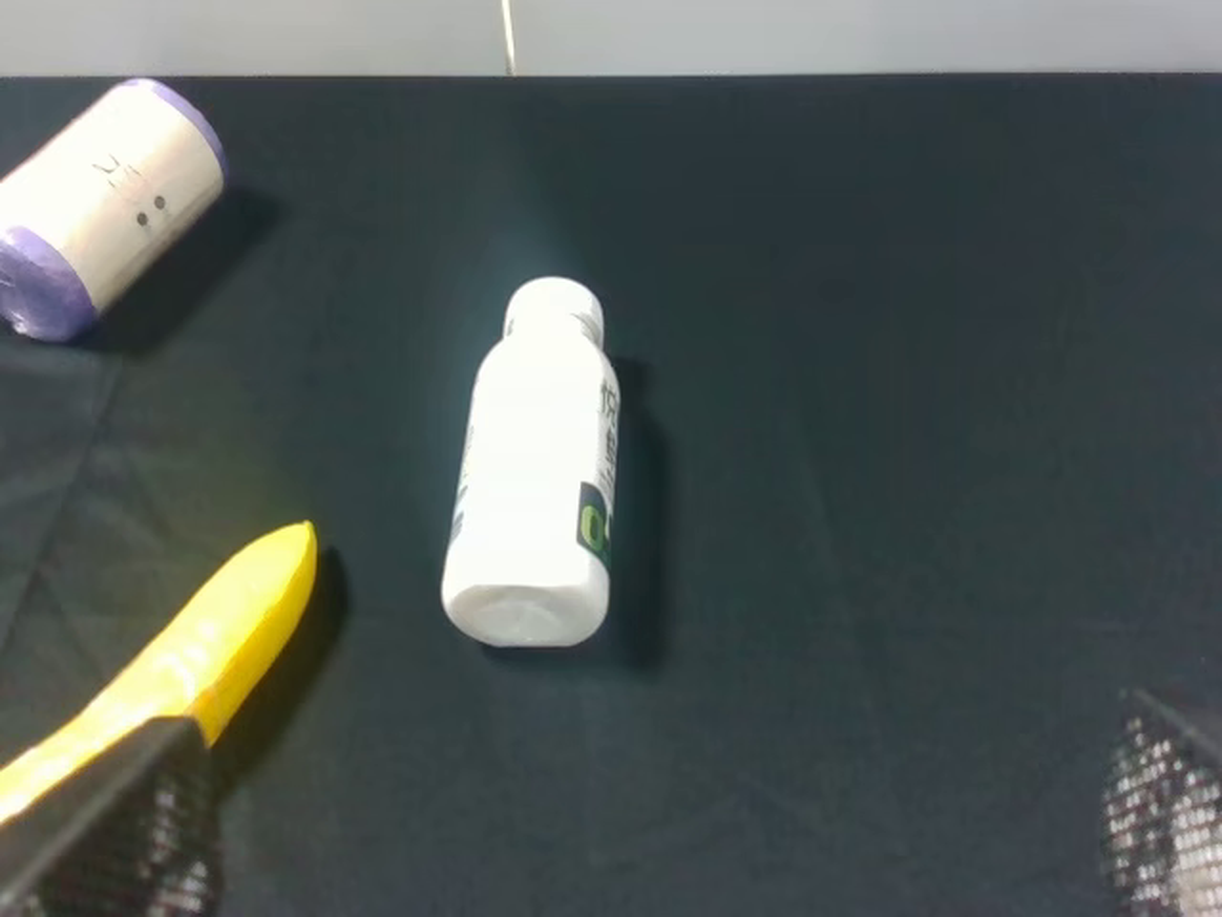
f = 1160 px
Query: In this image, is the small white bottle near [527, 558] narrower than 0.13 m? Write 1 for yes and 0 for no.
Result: 1
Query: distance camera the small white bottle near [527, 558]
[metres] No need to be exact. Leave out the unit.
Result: 0.39
